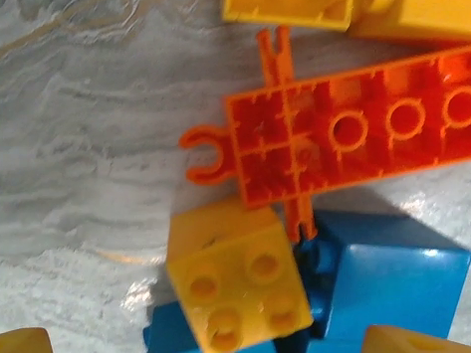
Prompt: Turn the photo upside down with a half-turn. Is the yellow brick seen at 232,271 then to the right or left of the red-orange clip brick seen at 356,126?
A. right
B. left
Response: A.

Prompt: Trimming the picture strip by strip from its bottom, does the yellow brick seen at 232,271 survive longer than the red-orange clip brick seen at 356,126?
A. yes
B. no
Response: B.

Prompt: Working up from the photo's lower edge, would the yellow brick seen at 232,271 be met sooner than the red-orange clip brick seen at 356,126?
A. yes
B. no
Response: A.

